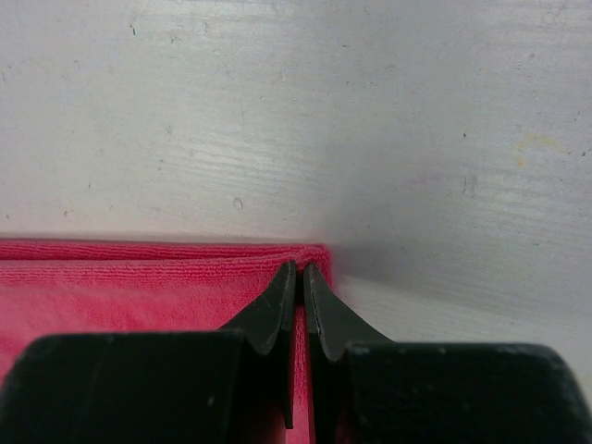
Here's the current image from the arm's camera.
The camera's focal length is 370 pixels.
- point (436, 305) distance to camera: 15 cm
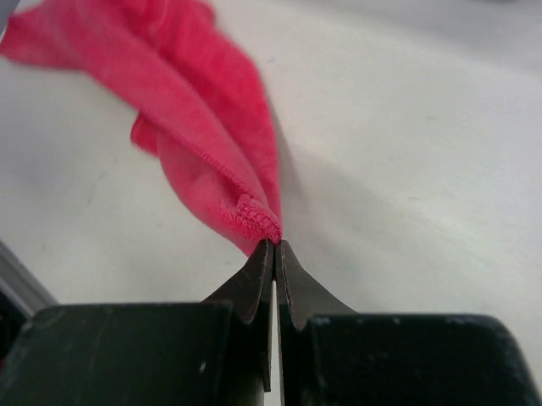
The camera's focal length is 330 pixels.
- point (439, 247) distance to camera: 26 cm
